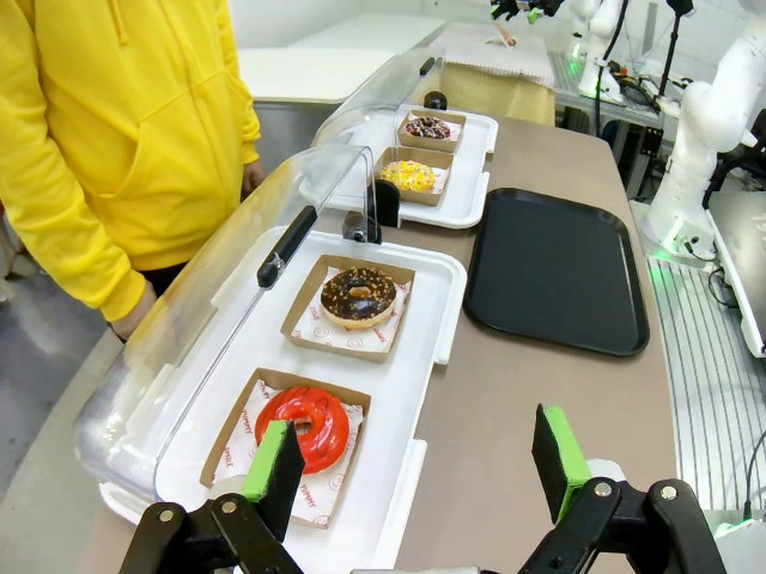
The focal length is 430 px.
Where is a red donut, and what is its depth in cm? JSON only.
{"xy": [309, 405], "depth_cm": 40.7}
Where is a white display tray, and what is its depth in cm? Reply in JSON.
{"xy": [461, 208], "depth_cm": 70.3}
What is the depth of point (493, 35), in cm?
187.3
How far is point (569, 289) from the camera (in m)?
0.588
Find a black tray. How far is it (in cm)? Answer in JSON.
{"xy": [552, 274], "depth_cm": 61.0}
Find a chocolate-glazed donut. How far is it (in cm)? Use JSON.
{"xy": [360, 295], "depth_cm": 53.0}
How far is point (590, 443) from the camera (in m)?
0.428
